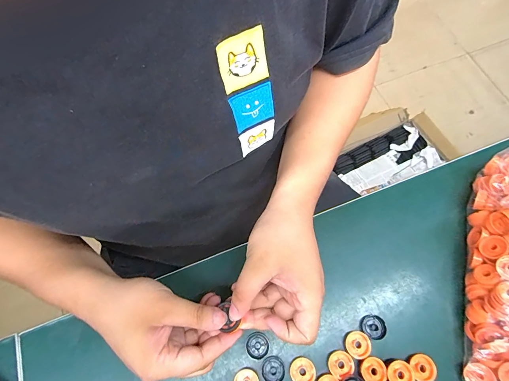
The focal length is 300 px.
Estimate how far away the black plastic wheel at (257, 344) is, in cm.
32.7
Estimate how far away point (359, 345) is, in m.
0.32
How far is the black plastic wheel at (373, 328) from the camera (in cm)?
32.8
